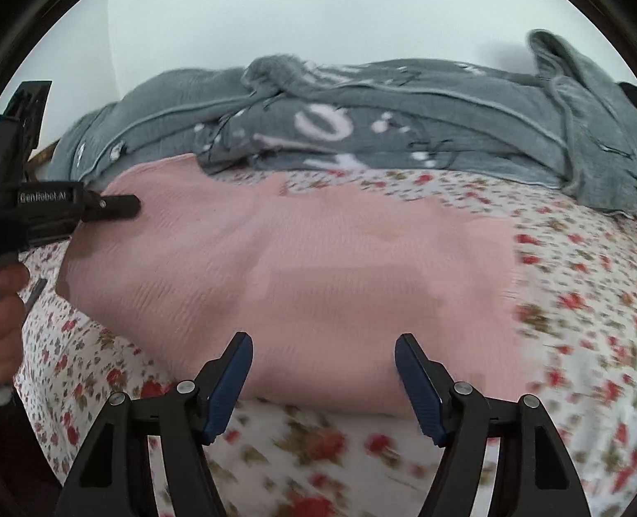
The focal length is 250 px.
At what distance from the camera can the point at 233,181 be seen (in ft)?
1.488

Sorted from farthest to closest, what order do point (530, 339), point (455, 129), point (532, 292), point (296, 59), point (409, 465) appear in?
point (296, 59)
point (455, 129)
point (532, 292)
point (530, 339)
point (409, 465)

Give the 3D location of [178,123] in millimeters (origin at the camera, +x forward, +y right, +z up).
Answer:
(421, -293, 288)

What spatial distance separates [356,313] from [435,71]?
0.549 meters

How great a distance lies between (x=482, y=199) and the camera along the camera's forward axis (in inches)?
11.28

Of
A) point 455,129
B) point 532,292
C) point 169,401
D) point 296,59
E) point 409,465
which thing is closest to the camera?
point 169,401

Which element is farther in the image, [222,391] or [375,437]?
[375,437]

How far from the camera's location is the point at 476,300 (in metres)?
0.137

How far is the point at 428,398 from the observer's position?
0.069 metres

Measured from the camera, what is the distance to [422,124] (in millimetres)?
336

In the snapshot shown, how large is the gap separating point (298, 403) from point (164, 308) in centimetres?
9.1

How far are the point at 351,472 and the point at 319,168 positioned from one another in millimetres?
412

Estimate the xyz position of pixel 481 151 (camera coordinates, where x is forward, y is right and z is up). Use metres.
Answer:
(0.329, 0.265, 0.180)

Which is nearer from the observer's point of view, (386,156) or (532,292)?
(532,292)

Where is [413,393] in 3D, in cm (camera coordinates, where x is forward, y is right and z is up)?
(8.2, 3.6, -5.1)

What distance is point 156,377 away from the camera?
5.62 inches

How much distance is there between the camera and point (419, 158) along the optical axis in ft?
1.190

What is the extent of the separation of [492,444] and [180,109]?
2.129ft

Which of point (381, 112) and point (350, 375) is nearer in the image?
point (350, 375)

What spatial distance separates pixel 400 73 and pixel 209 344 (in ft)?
1.741

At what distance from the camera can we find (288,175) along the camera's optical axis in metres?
0.422

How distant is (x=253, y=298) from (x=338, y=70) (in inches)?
21.62

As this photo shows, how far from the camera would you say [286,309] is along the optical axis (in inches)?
5.40
